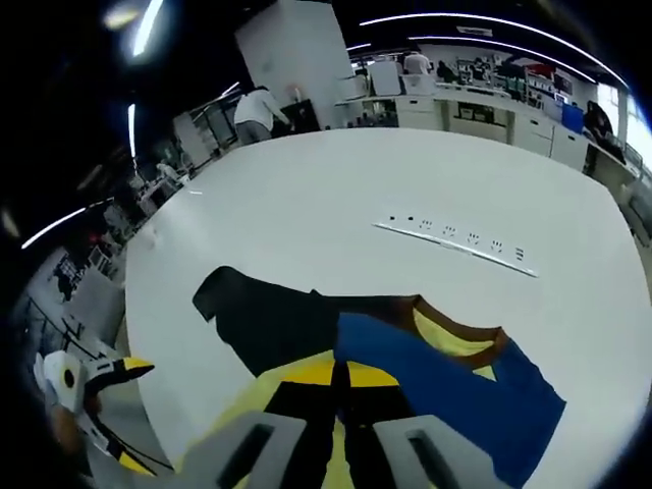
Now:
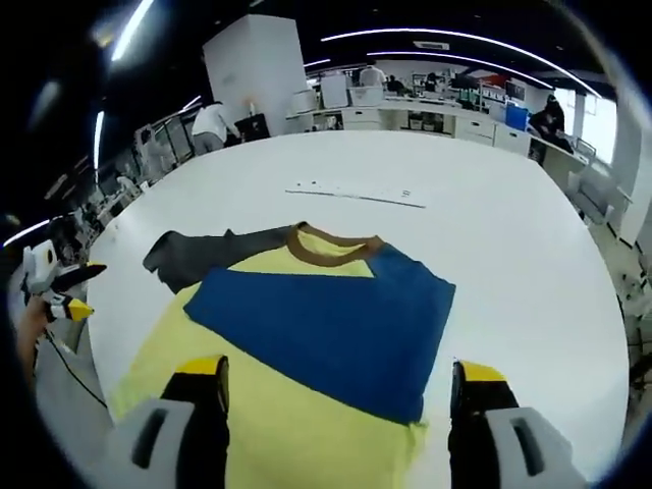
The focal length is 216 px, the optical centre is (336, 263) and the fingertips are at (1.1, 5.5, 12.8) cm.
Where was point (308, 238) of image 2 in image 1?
[426, 324]
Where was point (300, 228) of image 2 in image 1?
[415, 306]
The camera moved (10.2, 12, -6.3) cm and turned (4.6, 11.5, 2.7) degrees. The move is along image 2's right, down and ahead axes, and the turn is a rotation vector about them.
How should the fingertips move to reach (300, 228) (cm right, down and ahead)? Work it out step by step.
Match in image 1: (415, 306)
Lens distortion: small
With the camera's turn undone = (415, 306) rotated by (-4.6, -11.5, -2.7) degrees = (372, 319)
Shift in y = 319 - 228 = 91 px
Pixels from centre = 319 - 263 = 56 px
Depth = (focal length * move down - pixels from centre * move ahead) / shift = (216 * 12 - 56 * (-6.3)) / 91 = (2592 - (-352.8)) / 91 = 2944.8 / 91 = 32.4 cm
Right of the camera: about -5.6 cm
Down from the camera: about -5.2 cm
Offset = (right, down, depth) - fingertips = (-5.6, -5.2, 32.4) - (1.1, 5.5, 12.8) = (-6.7, -10.7, 19.6) cm
Between the fingers? no
